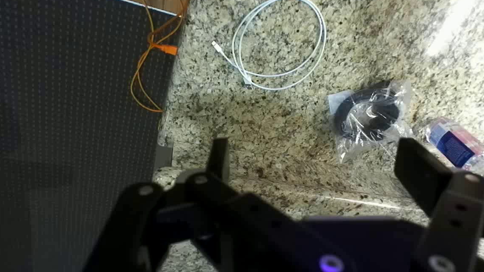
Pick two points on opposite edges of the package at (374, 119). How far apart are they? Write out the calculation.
Physical size: about 14.4 cm
Edge pixels: (333, 129), (405, 112)
Size in the image = sqrt((405 - 333)^2 + (129 - 112)^2) = 74 px
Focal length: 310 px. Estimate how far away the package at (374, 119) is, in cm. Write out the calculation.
Depth = focal length * physical size / size in the image = 310 * 14.4 / 74 = 60.3 cm
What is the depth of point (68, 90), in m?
1.383
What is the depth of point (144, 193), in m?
0.106
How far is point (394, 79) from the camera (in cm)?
61.1
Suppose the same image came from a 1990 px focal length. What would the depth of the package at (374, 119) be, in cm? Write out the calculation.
Depth = focal length * physical size / size in the image = 1990 * 14.4 / 74 = 387.2 cm
